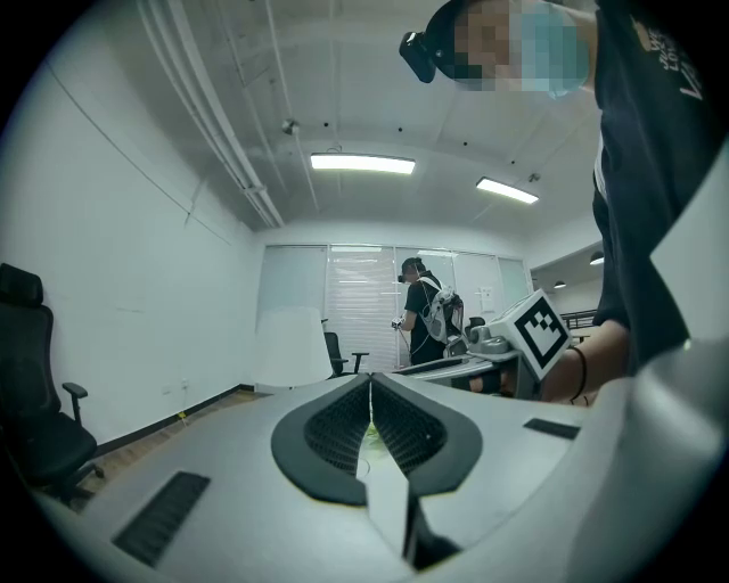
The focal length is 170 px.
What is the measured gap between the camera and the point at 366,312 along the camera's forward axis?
259.0cm

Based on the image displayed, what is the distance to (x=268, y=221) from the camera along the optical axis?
8.481 ft

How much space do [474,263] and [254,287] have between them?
3.93 meters

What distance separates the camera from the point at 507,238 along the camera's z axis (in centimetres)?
314.6

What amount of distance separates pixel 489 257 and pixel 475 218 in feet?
2.77

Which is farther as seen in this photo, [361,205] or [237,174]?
[361,205]

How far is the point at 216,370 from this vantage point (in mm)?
1704

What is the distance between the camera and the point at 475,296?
2.79 metres

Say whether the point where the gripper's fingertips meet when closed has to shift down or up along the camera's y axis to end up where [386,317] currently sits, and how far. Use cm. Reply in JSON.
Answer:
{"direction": "down", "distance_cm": 35.9}

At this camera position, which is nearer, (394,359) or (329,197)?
(394,359)

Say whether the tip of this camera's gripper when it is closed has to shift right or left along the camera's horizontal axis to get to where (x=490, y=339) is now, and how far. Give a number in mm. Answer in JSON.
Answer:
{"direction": "right", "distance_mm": 126}

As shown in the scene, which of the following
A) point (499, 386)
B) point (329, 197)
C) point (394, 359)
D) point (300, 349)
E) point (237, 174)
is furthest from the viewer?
point (329, 197)

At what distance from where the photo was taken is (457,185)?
276.6 centimetres

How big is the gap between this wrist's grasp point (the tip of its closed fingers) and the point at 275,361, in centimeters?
30.6

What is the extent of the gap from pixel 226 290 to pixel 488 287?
4.36m

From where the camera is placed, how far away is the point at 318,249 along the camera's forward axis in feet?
9.06

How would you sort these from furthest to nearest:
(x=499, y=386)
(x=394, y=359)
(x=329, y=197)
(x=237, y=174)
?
(x=329, y=197) → (x=394, y=359) → (x=237, y=174) → (x=499, y=386)

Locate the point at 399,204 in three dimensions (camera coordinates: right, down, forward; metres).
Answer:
(0.633, -1.645, 3.052)

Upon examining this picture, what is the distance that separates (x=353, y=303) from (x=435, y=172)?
8.818 ft

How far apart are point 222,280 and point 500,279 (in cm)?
475.8

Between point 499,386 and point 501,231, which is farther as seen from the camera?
point 501,231

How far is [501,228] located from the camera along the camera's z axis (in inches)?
125.44

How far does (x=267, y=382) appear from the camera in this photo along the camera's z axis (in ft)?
1.00

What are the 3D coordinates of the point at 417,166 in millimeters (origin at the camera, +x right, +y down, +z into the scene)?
(870, -2098, 2485)

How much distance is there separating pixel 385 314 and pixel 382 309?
0.10m

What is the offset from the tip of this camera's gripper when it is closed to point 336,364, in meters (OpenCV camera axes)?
(-0.356, 0.832, 1.813)

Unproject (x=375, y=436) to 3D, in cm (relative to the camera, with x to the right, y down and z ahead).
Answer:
(2.5, 39.7, 38.2)
